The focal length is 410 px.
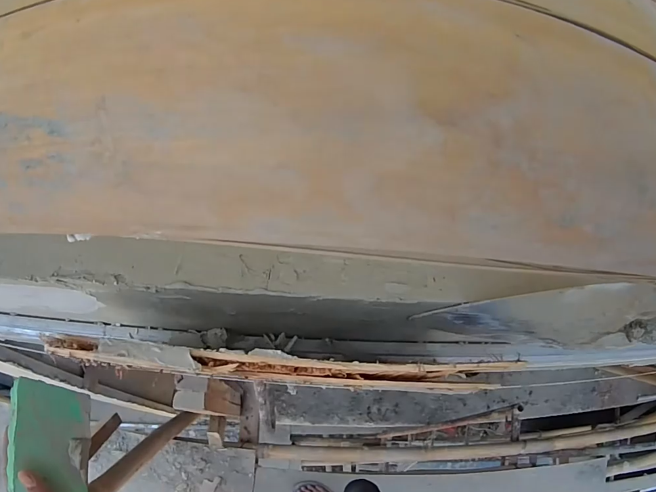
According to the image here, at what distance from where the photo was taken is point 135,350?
0.13 m

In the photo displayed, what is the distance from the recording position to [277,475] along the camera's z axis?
124.4 centimetres

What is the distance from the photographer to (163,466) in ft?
3.96

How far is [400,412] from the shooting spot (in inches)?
89.46

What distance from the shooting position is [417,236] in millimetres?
183

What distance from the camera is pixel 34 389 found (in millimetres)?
266

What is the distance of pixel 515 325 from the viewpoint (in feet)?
0.62

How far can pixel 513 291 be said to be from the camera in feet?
0.53
